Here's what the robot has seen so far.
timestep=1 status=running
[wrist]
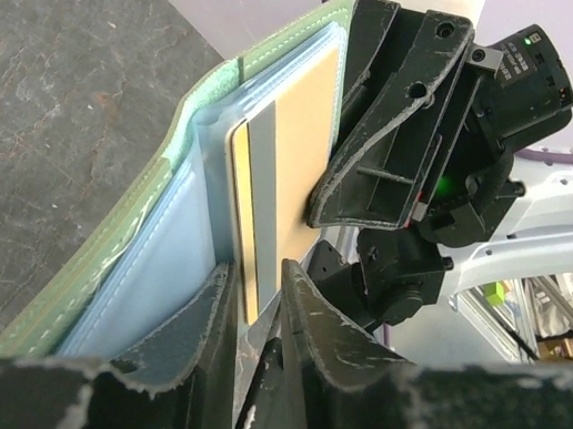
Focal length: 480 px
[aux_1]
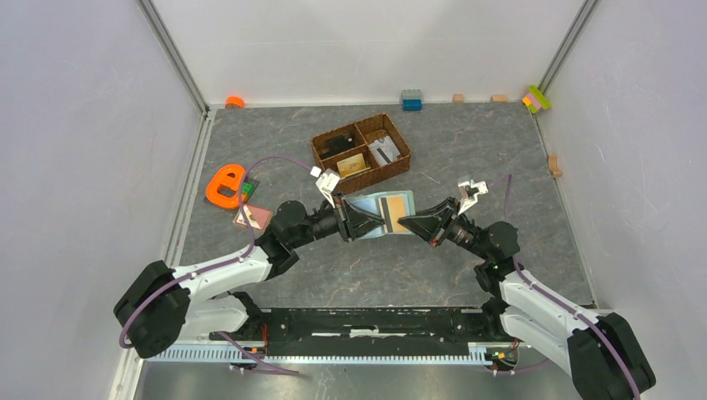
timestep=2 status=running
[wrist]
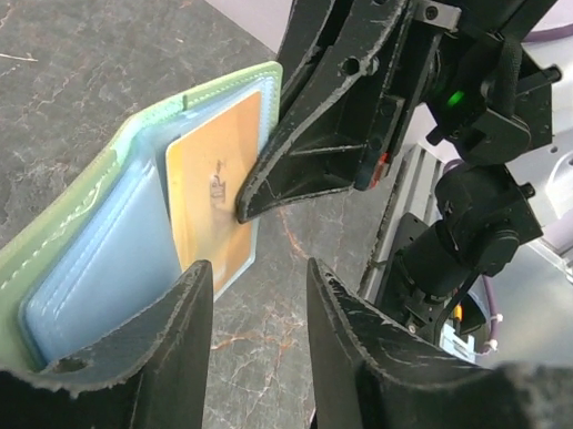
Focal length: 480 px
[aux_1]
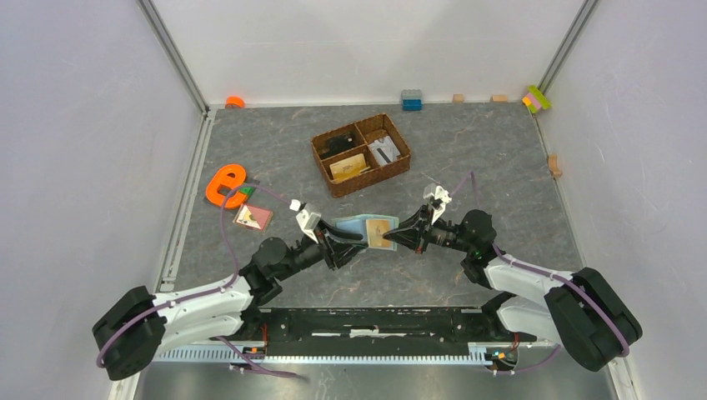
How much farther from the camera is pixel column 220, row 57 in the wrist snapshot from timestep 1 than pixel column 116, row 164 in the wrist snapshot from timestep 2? 21.8 inches
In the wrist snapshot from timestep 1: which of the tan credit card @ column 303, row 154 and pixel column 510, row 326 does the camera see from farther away Pixel column 510, row 326
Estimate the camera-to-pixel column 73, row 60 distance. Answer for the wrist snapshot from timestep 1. About 17.8 inches
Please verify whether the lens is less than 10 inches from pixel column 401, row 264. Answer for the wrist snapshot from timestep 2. Nope
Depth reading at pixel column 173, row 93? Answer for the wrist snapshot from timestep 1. About 21.4 inches
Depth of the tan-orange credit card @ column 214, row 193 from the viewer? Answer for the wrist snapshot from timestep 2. About 6.8 inches
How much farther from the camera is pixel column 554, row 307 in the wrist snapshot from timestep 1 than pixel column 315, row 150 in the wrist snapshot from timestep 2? 43.9 inches
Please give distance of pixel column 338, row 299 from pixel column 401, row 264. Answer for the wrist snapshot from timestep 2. About 15.7 inches
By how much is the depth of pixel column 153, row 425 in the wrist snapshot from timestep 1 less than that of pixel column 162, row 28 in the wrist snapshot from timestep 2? 21.2 inches
